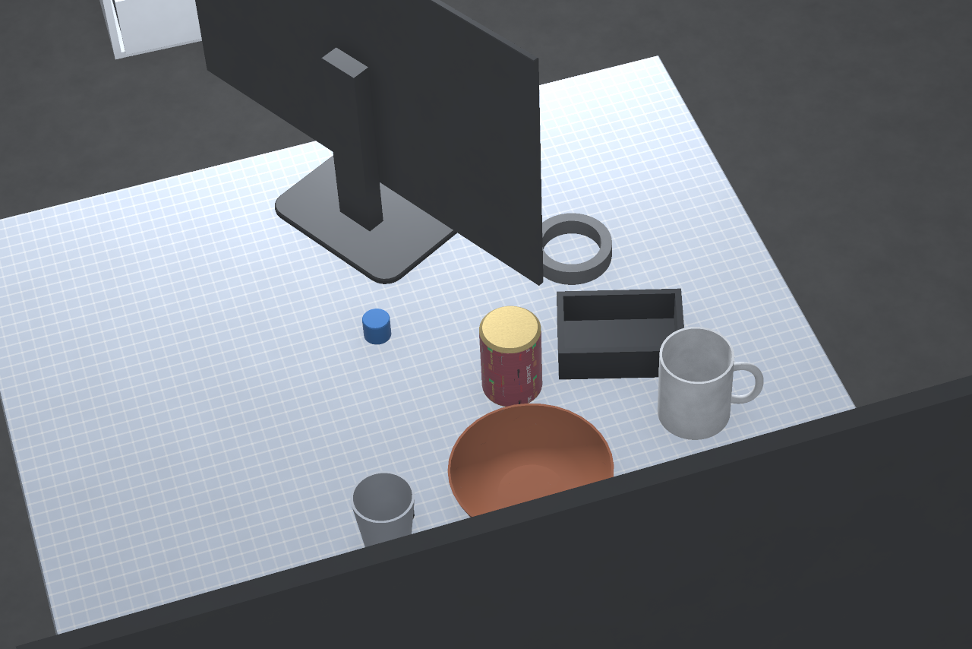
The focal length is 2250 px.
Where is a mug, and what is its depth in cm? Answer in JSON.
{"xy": [699, 382], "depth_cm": 261.1}
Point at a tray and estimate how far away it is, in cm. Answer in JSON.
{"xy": [615, 331], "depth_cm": 280.2}
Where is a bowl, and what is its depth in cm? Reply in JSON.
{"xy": [525, 457], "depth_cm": 267.5}
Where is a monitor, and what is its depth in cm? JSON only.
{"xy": [393, 125], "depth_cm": 276.9}
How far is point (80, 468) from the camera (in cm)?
269.3
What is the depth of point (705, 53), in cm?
428.3
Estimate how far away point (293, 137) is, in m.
4.17
